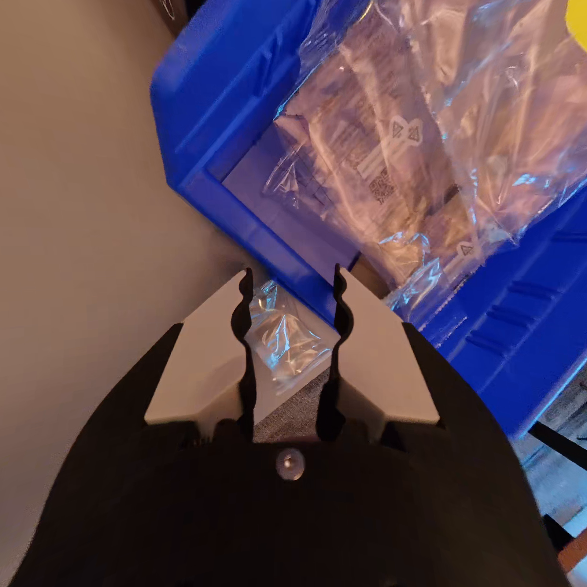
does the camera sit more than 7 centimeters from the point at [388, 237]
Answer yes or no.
Yes

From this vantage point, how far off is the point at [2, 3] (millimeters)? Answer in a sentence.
The point at [2, 3] has a depth from the camera of 112 millimeters.

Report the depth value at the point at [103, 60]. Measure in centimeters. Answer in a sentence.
In camera coordinates, the point at [103, 60] has a depth of 12.6 centimeters.

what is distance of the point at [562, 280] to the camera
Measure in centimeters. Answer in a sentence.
The point at [562, 280] has a depth from the camera of 15.5 centimeters.

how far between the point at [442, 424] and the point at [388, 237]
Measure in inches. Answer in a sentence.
The vector from the point at [442, 424] to the point at [388, 237] has a length of 4.4 inches.

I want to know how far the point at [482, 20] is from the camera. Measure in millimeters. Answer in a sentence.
The camera is separated from the point at [482, 20] by 102 millimeters.

